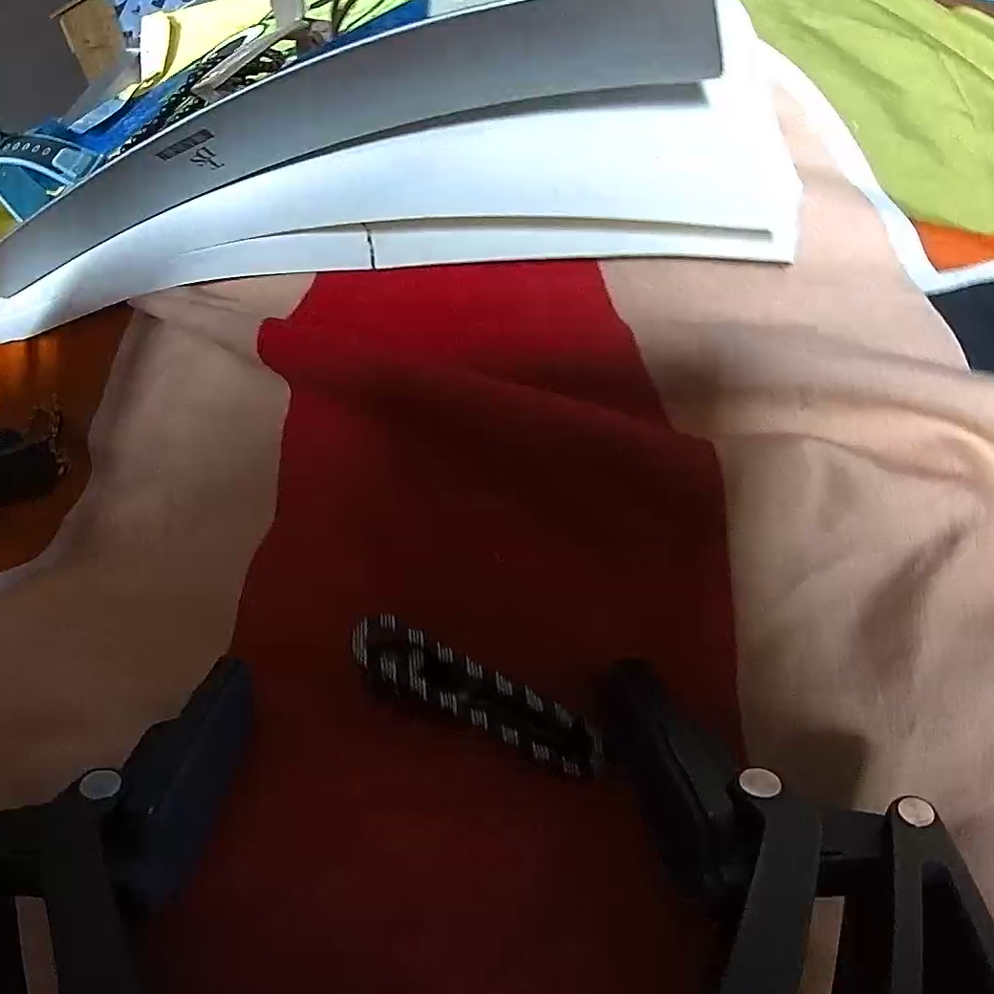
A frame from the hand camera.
Before I do anything, I need to know how wide the black-and-white hair clip is.
0.013 m
Estimate depth: the white tray.
0.132 m
